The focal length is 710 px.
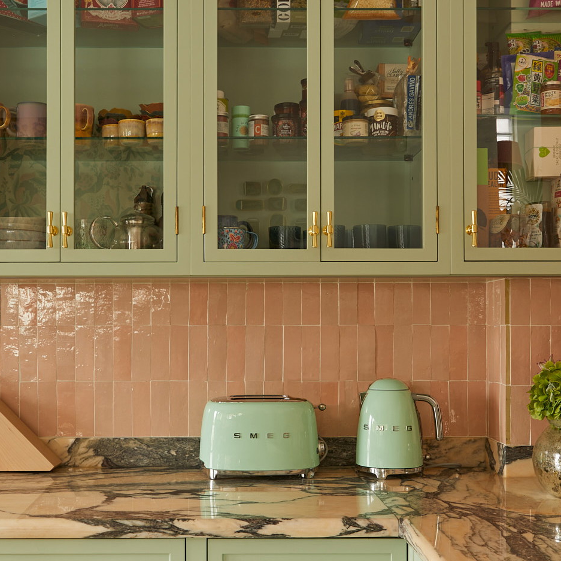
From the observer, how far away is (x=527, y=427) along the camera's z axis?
195 centimetres

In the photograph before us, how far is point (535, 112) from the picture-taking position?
1.82m

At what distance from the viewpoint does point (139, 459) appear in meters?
2.04

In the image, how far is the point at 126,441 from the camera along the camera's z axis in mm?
2047

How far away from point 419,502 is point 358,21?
3.88ft

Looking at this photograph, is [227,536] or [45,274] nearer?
[227,536]

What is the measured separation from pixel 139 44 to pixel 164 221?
1.50 ft

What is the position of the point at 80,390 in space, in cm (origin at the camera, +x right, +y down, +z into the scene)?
(-59, 32, 206)

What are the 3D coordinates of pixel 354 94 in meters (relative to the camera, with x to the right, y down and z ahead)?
(0.19, -0.47, 1.82)

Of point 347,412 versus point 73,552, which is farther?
point 347,412

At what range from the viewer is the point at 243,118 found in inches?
71.5

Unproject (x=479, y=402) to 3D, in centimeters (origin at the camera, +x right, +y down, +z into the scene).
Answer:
(59, 36, 209)

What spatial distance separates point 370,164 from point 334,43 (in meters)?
0.31

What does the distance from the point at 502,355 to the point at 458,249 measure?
391 mm

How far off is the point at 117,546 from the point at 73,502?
197mm

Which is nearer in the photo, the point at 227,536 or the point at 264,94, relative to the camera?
the point at 227,536

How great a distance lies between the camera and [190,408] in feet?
6.76

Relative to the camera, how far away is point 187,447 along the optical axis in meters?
2.05

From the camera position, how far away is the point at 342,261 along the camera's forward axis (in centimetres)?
177

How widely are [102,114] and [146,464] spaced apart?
0.98 m

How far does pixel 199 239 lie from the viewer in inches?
69.5
